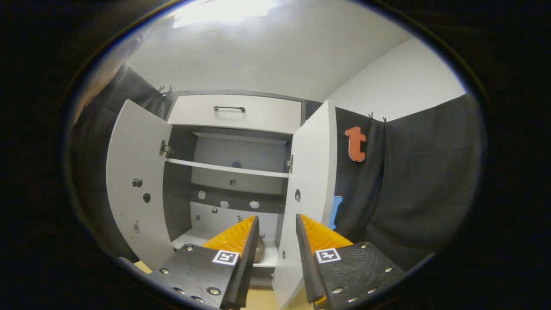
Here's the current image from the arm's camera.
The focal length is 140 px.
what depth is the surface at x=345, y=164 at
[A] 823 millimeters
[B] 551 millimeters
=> [A] 823 millimeters
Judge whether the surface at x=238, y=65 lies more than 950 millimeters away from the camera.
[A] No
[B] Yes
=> [B] Yes
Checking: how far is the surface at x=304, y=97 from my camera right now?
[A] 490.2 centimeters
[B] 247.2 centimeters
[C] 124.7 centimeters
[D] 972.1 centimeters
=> [B] 247.2 centimeters
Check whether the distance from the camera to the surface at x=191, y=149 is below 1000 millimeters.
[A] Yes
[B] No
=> [A] Yes
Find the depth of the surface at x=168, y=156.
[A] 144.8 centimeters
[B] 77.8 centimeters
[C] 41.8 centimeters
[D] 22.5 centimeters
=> [C] 41.8 centimeters
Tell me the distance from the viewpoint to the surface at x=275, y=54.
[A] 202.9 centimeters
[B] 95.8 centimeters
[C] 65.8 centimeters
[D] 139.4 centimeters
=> [D] 139.4 centimeters
